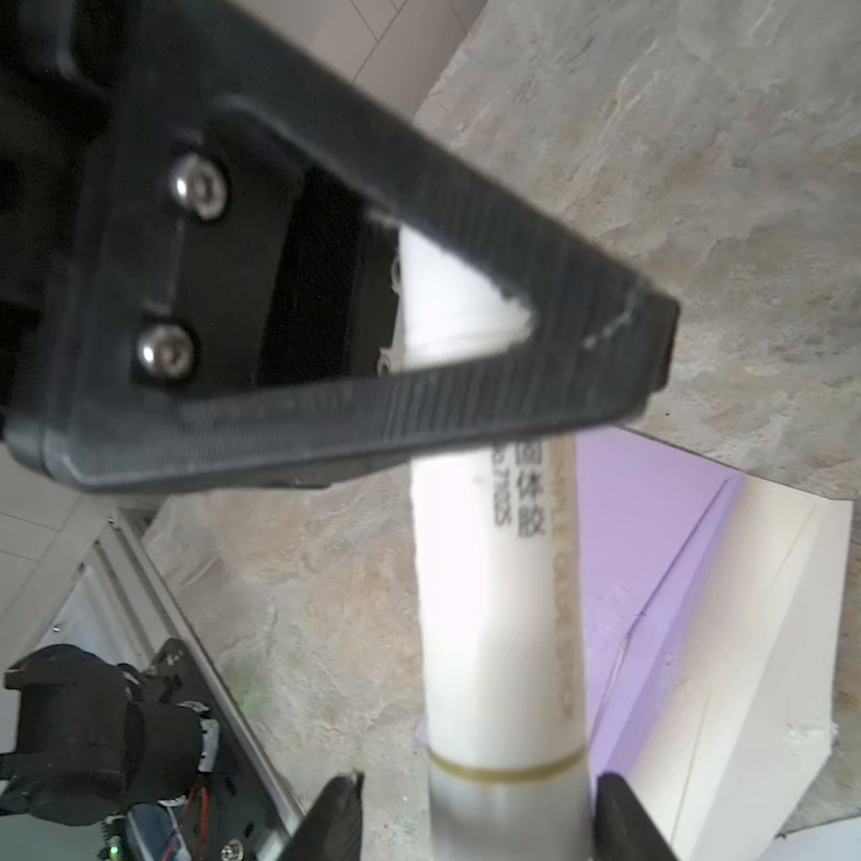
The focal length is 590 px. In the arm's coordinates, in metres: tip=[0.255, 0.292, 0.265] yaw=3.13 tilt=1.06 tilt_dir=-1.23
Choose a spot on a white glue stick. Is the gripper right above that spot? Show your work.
White glue stick: pixel (497, 636)
Going straight down, the gripper lands at: (455, 812)
Gap right in the image: about 0.018 m
Gap up in the image: about 0.020 m
Image right, in the arm's axes = (cos(yaw), sin(yaw)) = (cos(3.13), sin(3.13)) = (-1.000, 0.012)
Image up, in the arm's axes = (-sin(yaw), cos(yaw)) = (-0.012, -1.000)
Move = gap right * image right + gap up * image up = 0.018 * (-1.000, 0.012) + 0.020 * (-0.012, -1.000) = (-0.018, -0.020) m
Target = tip + move = (0.255, 0.292) + (-0.018, -0.020) = (0.237, 0.272) m
Length of the move = sqrt((-0.018)^2 + (-0.020)^2) = 0.027 m
Lined up (within 0.02 m)? 0.027 >= 0.02, so no
